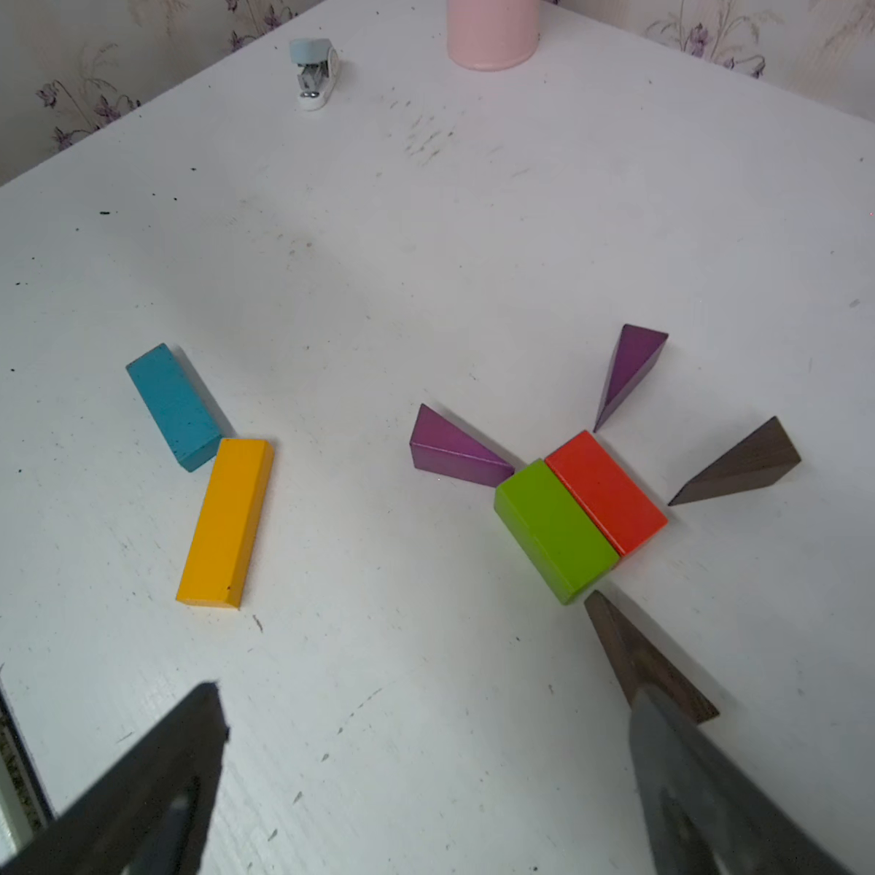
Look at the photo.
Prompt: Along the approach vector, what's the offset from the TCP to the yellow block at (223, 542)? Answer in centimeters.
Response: About 15.2 centimeters, forward only.

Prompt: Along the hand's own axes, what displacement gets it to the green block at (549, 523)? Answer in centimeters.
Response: The fingertips will meet the green block at (549, 523) after a gripper-frame move of 6.5 centimeters to the right, 5.8 centimeters down and 13.9 centimeters forward.

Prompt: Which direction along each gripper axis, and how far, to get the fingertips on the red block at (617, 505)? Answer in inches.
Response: Measured from the fingertips in the end effector's frame, the red block at (617, 505) lies 3.9 inches to the right, 2.0 inches down and 5.7 inches forward.

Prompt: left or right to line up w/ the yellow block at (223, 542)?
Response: Looks like left.

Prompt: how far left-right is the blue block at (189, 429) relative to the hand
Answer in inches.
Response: About 5.7 inches to the left, I think.

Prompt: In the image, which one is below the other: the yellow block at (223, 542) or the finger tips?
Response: In the image, the finger tips are below the yellow block at (223, 542).

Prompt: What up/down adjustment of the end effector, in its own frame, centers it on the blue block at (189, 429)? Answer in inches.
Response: The TCP, moving up or down in the gripper's frame to center on the blue block at (189, 429), needs to go 1.8 inches down.

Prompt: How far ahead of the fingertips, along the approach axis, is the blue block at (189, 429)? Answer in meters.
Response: Around 0.211 meters forward.

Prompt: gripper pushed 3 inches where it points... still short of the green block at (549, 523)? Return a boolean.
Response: true

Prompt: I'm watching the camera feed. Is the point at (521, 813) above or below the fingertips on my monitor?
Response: The point at (521, 813) appears below the fingertips in the image.

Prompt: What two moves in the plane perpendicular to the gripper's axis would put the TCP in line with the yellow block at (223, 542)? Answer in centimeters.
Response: It's 10.7 centimeters to the left and 8.1 centimeters down.

